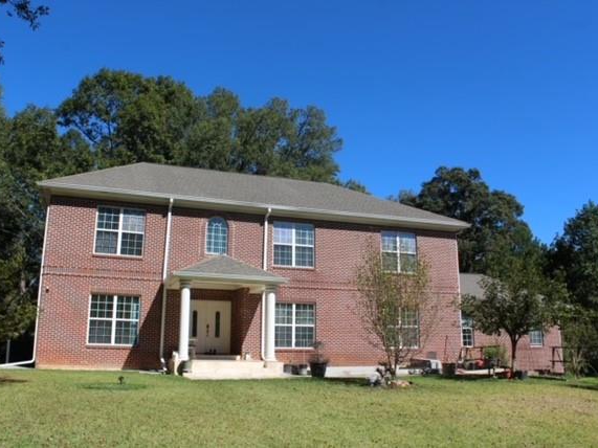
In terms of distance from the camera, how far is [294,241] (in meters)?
22.6

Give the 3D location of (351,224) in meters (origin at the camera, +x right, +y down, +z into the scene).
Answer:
(2.15, 0.02, 23.47)

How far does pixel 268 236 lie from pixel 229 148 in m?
18.1

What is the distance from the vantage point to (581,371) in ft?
90.5

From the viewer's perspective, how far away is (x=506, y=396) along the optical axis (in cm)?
1473

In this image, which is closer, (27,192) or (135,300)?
(135,300)

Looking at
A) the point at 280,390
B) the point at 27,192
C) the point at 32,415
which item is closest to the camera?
the point at 32,415

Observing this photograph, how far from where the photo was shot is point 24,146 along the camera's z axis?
34.8 m

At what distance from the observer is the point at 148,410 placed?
34.2 ft

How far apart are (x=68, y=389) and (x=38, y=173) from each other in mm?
24276

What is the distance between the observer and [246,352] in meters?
20.9

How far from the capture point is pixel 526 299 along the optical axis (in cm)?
1997

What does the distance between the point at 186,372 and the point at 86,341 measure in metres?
3.80

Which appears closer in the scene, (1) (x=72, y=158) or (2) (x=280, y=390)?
(2) (x=280, y=390)

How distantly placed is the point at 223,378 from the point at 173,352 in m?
2.43

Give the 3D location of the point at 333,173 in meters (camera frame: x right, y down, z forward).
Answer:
(2.79, -4.11, 46.24)

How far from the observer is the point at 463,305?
21.5 m

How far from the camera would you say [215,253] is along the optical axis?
21.3m

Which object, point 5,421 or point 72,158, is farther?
point 72,158

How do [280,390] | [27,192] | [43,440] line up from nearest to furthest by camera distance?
1. [43,440]
2. [280,390]
3. [27,192]

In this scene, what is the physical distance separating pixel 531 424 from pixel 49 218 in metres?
16.0

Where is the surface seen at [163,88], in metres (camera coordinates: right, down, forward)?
(-10.23, -10.27, 43.09)

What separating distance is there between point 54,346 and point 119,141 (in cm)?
2351
